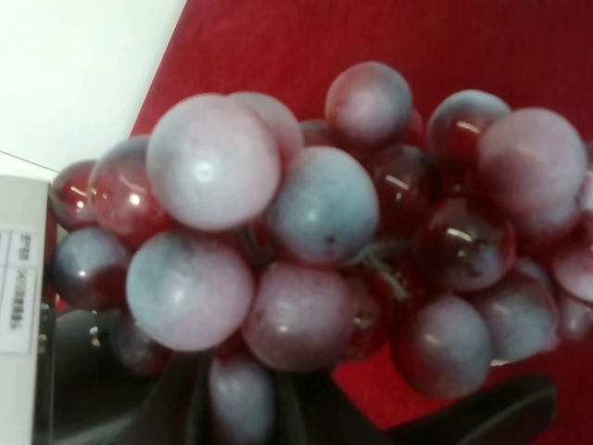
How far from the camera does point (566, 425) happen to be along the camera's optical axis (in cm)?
34.4

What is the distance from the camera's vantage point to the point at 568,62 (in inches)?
15.35

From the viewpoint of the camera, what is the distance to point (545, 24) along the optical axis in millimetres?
400

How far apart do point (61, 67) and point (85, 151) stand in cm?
10.7

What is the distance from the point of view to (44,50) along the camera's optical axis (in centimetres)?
62.0

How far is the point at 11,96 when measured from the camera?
0.62m

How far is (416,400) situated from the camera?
400 millimetres

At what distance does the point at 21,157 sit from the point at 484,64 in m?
0.52

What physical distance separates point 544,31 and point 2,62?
52.1 cm

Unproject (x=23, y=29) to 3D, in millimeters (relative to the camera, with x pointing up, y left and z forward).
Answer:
(211, 287, 591)

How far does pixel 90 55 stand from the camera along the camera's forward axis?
0.66m

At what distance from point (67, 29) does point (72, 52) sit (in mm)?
28

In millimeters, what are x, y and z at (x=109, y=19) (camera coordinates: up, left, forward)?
(242, 217, 648)

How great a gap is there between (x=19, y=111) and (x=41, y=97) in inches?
1.10

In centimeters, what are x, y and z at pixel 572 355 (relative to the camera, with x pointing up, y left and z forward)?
(-7.3, -16.4, 34.8)

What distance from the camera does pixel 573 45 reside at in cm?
38.9

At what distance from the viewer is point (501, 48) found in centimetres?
41.8
